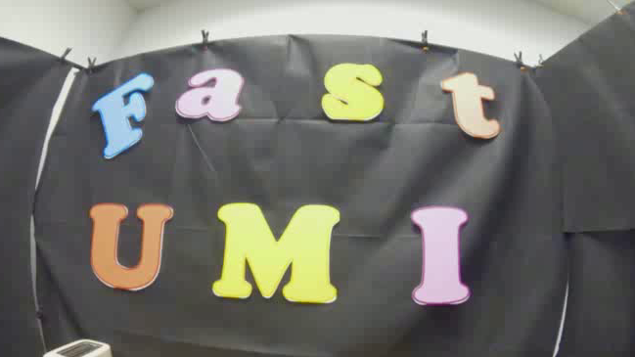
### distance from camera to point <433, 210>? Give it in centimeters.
83.1 cm or so.

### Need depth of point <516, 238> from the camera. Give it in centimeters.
About 78.1 cm from the camera.

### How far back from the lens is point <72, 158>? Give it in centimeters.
The camera is 83.8 cm from point <72, 158>.

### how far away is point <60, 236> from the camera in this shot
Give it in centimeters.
That's 73.8 cm.

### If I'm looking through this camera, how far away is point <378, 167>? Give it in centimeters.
91.2 cm.

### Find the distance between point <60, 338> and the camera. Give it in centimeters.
Looks like 59.0 cm.

